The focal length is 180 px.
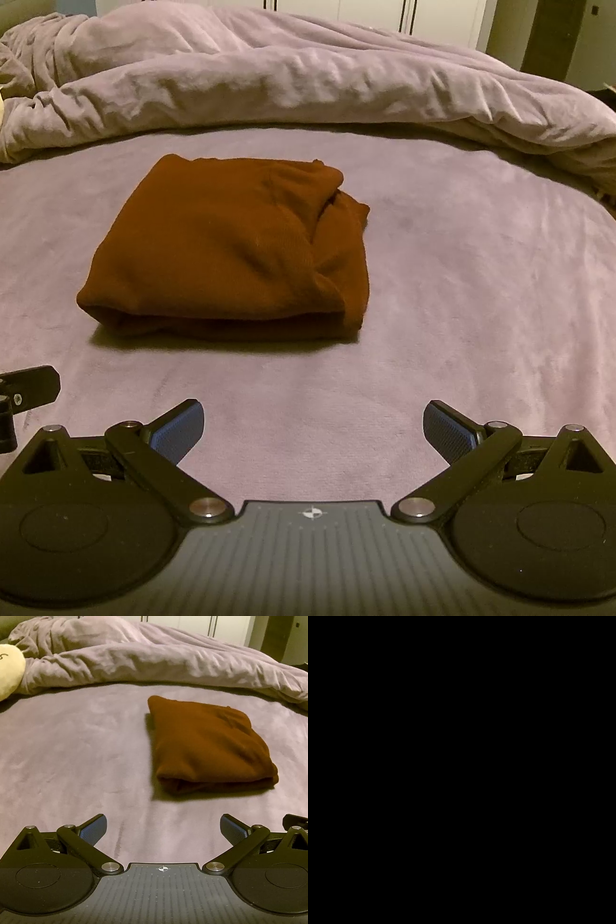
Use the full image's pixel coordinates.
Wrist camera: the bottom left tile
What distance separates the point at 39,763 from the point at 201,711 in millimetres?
353

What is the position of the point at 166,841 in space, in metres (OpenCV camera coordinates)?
(0.016, 0.095, 0.223)

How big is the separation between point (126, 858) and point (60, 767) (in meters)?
0.206

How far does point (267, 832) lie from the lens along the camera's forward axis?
79 mm

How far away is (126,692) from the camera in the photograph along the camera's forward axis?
509 mm

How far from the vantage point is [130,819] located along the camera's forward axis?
0.801ft

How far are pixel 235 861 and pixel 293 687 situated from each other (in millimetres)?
754

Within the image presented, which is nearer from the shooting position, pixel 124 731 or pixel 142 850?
pixel 142 850

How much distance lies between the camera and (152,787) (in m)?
0.281

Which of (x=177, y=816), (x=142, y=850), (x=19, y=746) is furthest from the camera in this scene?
(x=19, y=746)

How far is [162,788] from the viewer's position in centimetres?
28.0

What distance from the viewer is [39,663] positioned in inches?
18.08

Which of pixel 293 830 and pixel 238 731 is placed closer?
pixel 293 830

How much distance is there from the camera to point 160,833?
0.230m

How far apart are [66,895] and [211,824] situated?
0.229 m

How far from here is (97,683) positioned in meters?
0.550

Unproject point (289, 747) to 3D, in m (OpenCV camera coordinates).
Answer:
(0.358, -0.061, 0.369)
